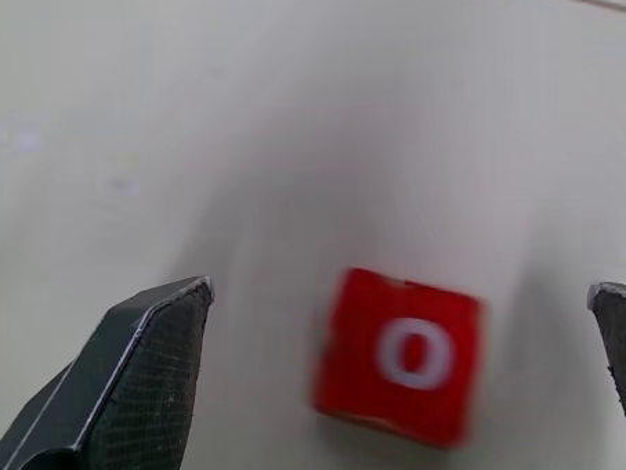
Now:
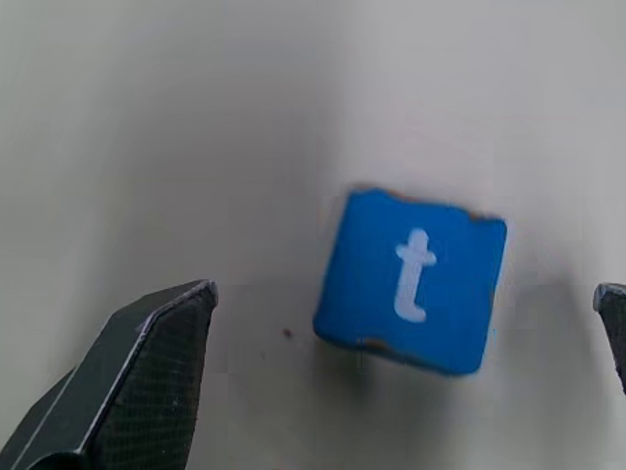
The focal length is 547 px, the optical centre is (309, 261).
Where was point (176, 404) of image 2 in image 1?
on the gripper
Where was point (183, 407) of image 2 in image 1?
on the gripper
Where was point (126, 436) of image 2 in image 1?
on the gripper
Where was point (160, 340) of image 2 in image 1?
on the gripper
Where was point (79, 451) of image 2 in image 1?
on the gripper
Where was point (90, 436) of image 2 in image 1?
on the gripper
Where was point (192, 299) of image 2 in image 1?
on the gripper
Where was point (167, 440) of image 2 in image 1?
on the gripper
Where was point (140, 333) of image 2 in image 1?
on the gripper
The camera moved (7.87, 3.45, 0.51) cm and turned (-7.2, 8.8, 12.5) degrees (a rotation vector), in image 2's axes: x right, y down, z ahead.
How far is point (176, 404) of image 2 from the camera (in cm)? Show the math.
Match in image 1: it moves with the camera, so can't triangulate
Depth ≈ 8.0 cm
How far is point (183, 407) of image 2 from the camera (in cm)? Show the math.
Match in image 1: it moves with the camera, so can't triangulate
Depth ≈ 8.2 cm
